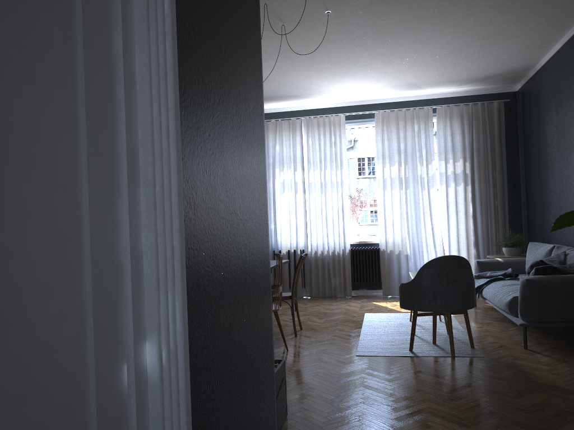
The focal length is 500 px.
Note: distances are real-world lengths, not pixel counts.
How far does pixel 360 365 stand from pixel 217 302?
255 centimetres

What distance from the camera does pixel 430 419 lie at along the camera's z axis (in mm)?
2707

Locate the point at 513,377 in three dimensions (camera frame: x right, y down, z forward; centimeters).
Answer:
(153, 105, 337)

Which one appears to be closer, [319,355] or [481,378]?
[481,378]

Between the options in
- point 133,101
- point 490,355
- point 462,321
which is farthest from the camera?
point 462,321

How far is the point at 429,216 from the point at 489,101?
193 centimetres

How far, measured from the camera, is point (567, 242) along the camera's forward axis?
5.51m

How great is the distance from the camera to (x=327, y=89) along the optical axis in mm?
6970

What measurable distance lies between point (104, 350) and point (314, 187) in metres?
6.75

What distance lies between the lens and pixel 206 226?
1.45 metres

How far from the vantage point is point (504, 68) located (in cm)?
630

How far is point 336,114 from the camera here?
7.57 m

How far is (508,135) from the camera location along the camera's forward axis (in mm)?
7279

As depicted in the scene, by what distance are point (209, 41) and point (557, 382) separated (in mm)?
3064

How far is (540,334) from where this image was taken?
459 centimetres

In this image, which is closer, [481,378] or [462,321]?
[481,378]

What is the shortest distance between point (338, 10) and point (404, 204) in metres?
3.60

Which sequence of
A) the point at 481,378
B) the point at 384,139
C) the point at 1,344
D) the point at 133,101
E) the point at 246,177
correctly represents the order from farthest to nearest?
1. the point at 384,139
2. the point at 481,378
3. the point at 246,177
4. the point at 133,101
5. the point at 1,344

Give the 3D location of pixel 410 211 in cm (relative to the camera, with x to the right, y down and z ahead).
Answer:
(181, -16, 732)

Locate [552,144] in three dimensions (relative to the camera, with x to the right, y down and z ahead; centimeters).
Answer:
(313, -92, 586)

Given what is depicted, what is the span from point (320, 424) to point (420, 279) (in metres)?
1.72

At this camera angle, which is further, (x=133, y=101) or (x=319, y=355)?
(x=319, y=355)

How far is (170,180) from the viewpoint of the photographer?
1.10 m
